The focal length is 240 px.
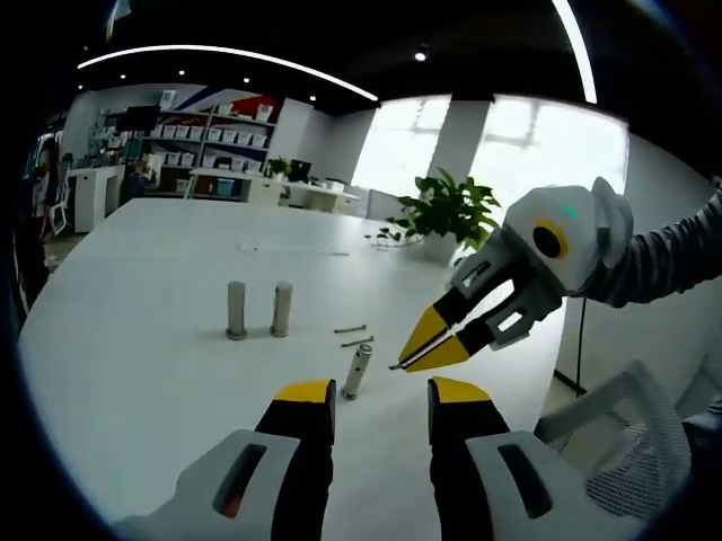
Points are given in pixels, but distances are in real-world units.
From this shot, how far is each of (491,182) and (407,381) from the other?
2683 millimetres

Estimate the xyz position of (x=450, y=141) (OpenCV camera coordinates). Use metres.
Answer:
(0.948, -1.711, 2.581)

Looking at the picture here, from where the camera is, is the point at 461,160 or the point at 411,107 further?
the point at 411,107

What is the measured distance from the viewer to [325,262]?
54.9cm

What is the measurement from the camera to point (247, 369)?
0.660 ft

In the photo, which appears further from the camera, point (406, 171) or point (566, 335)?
point (406, 171)

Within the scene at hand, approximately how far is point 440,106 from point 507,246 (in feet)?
12.156

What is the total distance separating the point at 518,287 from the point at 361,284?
0.355 meters

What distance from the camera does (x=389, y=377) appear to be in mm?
262

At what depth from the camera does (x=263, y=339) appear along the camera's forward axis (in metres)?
0.250

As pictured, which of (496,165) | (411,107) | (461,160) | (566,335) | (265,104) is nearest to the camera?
(566,335)

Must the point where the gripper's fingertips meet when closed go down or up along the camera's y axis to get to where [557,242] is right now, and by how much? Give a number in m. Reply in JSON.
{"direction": "up", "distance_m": 0.078}

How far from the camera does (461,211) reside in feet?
2.675

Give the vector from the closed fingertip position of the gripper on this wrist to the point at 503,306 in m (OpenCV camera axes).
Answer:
(0.092, -0.036, 0.045)

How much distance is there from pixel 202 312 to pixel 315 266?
0.283m

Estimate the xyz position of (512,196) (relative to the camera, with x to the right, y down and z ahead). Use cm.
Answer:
(145.3, -84.6, 214.3)

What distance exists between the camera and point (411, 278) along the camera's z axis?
62.5cm

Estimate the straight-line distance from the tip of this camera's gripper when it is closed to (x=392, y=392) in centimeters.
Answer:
14.1

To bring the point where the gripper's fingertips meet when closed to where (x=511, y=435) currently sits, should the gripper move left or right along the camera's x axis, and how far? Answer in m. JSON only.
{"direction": "right", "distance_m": 0.039}

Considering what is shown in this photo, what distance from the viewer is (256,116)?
138.45 inches

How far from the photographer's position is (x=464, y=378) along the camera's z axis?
29.3cm

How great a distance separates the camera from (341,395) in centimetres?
21.5

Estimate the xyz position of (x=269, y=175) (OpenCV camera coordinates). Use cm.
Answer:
(-148.5, -140.4, 287.2)

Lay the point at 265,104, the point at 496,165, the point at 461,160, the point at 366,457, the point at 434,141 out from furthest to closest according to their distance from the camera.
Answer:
the point at 265,104 → the point at 434,141 → the point at 461,160 → the point at 496,165 → the point at 366,457

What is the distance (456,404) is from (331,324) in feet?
0.870

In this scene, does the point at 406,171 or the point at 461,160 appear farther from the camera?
the point at 406,171

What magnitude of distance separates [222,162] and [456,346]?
5.062 metres
